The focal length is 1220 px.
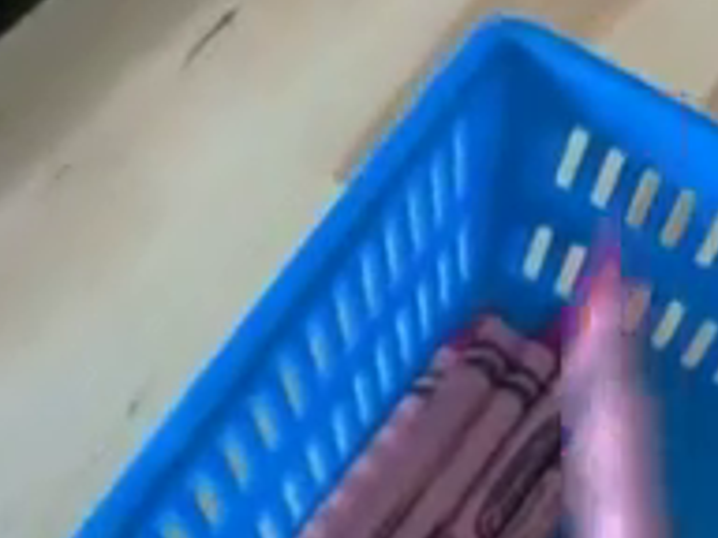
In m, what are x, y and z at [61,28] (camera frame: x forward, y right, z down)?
(0.272, -0.058, -0.048)

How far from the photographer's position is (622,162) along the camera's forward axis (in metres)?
0.205

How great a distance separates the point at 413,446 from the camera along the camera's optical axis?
0.698 ft

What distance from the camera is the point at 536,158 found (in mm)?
212

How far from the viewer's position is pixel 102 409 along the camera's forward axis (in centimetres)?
22.8

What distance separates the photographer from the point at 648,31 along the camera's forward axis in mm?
281

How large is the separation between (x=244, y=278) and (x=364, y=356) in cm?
4.5

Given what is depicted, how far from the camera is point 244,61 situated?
0.270 meters

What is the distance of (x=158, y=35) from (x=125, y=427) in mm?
89

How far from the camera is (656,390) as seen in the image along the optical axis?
0.226 m

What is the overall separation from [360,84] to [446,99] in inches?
2.95

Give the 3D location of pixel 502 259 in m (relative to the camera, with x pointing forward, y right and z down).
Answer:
(0.230, 0.027, -0.002)

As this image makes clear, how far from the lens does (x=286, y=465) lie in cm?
19.5

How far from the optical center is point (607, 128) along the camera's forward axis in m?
0.202

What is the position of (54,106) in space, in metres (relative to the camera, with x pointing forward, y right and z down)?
(0.262, -0.058, -0.031)
